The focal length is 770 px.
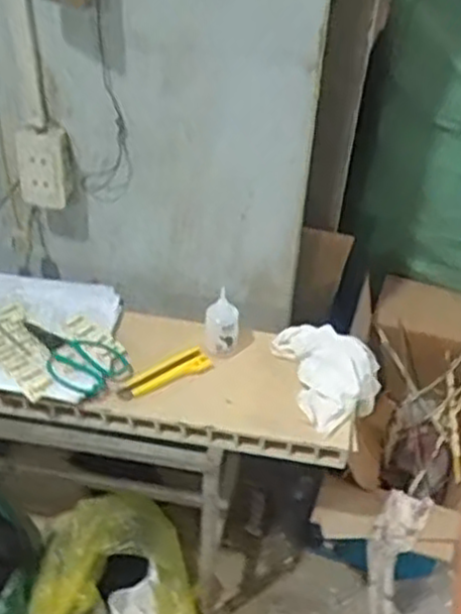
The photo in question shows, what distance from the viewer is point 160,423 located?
103.9 centimetres

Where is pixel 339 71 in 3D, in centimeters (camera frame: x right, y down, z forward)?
(17.0, -36.2, 124.1)

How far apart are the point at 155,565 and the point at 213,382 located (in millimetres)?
380

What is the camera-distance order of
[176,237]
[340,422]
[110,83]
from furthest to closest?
[176,237]
[110,83]
[340,422]

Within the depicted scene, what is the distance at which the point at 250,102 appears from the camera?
3.703 feet

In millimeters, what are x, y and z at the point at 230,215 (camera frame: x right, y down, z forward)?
(1, -141, 1227)

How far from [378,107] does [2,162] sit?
30.74 inches

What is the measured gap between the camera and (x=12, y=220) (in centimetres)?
123.6

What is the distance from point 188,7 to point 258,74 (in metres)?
0.134

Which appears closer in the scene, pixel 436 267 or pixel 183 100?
pixel 183 100

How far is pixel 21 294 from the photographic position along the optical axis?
1.167m

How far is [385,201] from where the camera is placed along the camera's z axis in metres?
1.662

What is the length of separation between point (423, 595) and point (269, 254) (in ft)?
2.237

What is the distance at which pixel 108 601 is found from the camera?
1.228m

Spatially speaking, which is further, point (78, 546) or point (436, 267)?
point (436, 267)

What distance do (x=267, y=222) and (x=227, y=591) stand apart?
2.212 ft

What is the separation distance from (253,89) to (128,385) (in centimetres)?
44.9

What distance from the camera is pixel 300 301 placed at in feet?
4.489

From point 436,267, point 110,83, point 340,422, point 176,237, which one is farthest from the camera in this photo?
point 436,267

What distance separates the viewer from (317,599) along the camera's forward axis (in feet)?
4.472

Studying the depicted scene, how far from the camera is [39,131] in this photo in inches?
45.57

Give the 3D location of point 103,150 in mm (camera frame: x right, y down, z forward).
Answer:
(-190, -231, 1194)

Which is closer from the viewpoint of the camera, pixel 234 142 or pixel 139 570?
pixel 234 142
